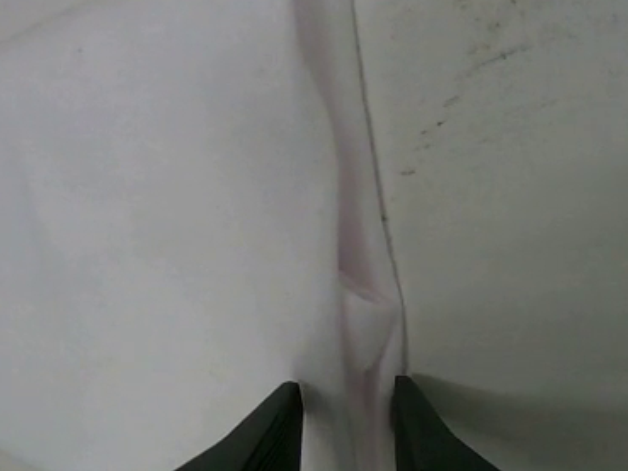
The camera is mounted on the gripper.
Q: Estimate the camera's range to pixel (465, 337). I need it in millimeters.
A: 133
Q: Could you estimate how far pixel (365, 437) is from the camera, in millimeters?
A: 148
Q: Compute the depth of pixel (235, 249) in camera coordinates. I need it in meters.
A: 0.17
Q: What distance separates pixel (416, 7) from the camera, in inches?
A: 5
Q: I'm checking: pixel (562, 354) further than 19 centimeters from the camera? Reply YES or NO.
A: NO.
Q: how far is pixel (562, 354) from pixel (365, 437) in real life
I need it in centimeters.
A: 5
